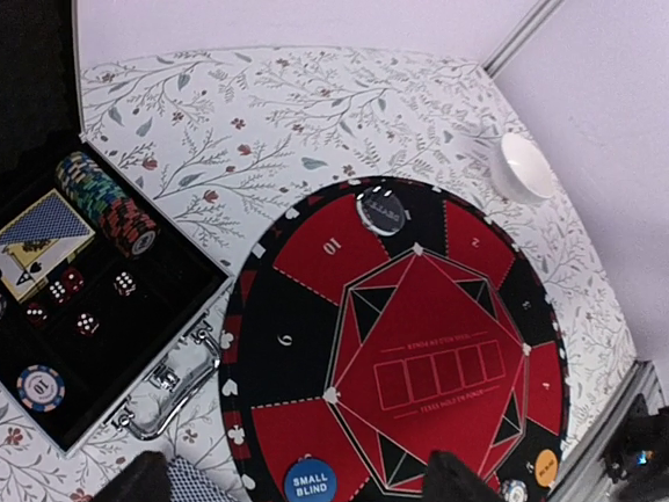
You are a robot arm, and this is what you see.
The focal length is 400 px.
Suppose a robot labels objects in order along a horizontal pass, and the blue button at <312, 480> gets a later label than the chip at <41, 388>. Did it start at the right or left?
left
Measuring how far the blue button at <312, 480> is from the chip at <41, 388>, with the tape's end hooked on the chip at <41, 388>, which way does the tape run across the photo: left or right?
right
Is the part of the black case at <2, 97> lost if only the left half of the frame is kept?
no
